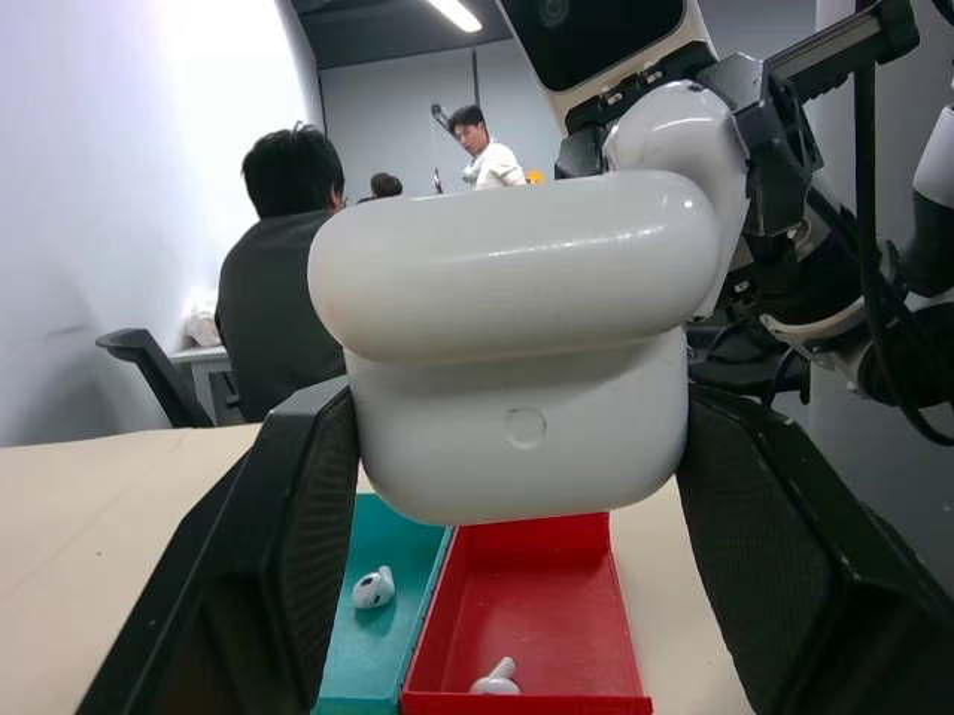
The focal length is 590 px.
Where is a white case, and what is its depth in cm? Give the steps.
Position in the image: (522, 358)
Endpoints: (349, 373), (683, 332)
Apparent size = √((683 - 349)² + (373 - 332)²) = 337 px
True size ≈ 5.0 cm
Distance = focal length × true size / apparent size = 590 × 5.0 / 337 = 8.8 cm
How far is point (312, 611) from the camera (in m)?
0.069
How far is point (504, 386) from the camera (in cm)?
8.4
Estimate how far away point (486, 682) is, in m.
0.221
